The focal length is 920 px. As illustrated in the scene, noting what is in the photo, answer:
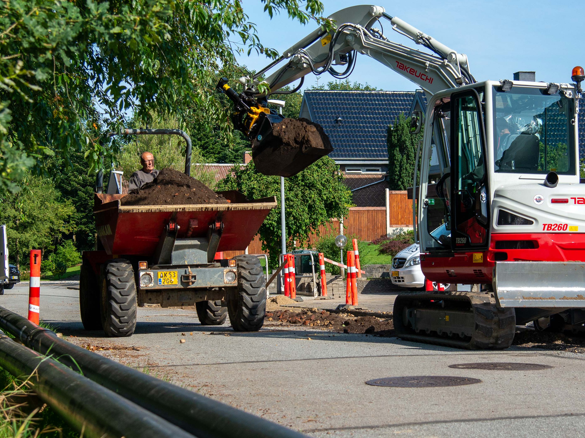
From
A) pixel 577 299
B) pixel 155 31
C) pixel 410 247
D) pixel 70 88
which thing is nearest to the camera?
pixel 155 31

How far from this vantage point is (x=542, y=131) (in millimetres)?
11197

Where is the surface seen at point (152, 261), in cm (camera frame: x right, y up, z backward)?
(-196, -60, -1288)

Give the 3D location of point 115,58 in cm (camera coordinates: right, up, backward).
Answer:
(-147, 134, -764)

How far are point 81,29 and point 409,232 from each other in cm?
3753

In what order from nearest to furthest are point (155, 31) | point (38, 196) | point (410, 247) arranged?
point (155, 31)
point (410, 247)
point (38, 196)

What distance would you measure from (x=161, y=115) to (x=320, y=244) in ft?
97.3

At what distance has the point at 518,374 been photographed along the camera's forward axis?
841 centimetres

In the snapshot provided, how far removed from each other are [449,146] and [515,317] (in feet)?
7.56

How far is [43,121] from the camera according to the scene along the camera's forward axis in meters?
6.93

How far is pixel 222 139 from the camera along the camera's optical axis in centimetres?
1302

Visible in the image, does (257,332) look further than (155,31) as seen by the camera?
Yes

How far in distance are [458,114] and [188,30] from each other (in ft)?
14.2

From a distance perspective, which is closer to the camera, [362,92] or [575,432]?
[575,432]

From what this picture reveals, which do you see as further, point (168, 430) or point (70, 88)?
point (70, 88)

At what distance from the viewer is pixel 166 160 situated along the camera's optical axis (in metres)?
48.5

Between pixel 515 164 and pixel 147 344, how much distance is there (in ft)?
16.9

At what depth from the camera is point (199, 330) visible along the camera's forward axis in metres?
14.0

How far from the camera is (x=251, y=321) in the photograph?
43.4 ft

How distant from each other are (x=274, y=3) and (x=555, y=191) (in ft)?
12.8

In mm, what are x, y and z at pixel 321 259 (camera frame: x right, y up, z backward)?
(765, -1076, -24030)

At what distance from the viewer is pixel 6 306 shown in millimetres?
22331

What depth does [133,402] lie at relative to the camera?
408cm
